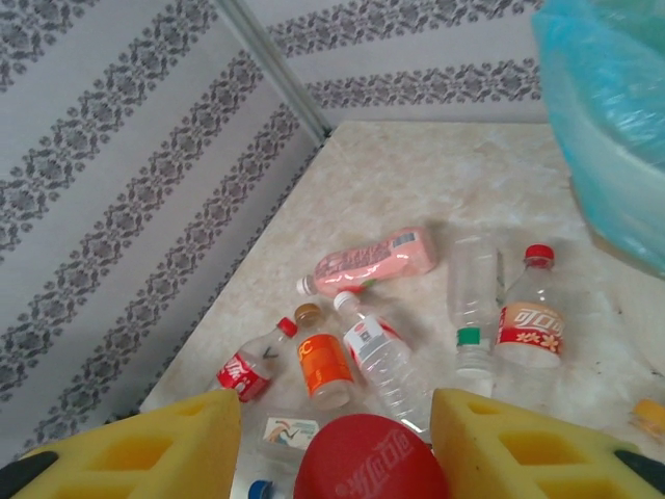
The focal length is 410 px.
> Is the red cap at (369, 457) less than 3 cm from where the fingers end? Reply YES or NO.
YES
